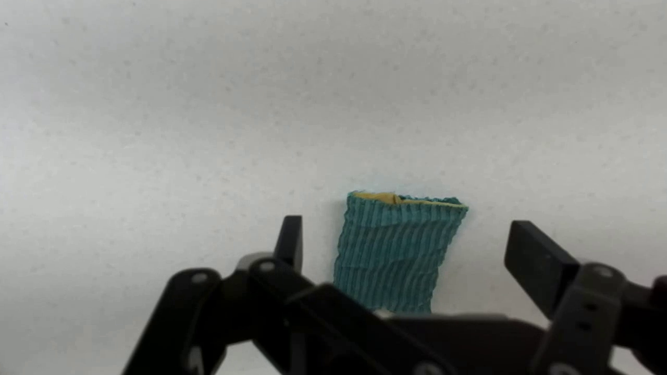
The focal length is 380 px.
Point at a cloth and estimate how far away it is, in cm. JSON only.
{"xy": [394, 250], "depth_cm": 27.0}
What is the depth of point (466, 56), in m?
0.25
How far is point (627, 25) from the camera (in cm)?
23.9
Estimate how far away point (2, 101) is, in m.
0.27
